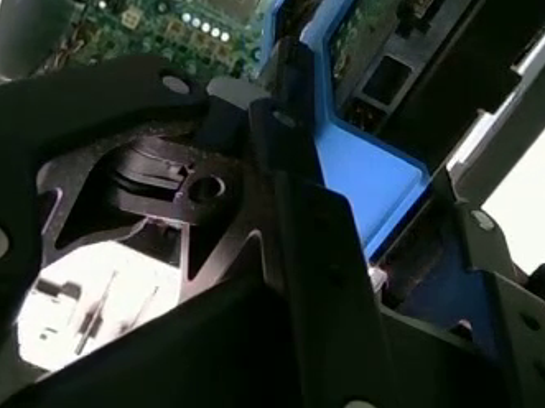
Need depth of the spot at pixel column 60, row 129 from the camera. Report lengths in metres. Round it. 0.09
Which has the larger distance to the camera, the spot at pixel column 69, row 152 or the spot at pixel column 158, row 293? spot at pixel column 158, row 293
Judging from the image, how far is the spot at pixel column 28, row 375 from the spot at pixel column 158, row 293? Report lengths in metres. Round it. 0.55
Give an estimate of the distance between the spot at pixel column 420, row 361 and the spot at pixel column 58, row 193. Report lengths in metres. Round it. 0.05
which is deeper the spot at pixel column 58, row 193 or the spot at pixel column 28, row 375 spot at pixel column 58, row 193
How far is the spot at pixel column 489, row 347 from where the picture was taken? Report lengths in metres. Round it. 0.09
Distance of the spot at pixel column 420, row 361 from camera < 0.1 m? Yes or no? yes
